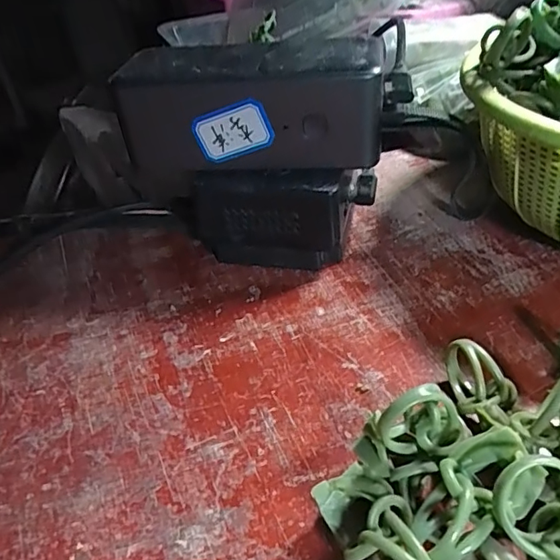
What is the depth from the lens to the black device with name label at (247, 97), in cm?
26.2
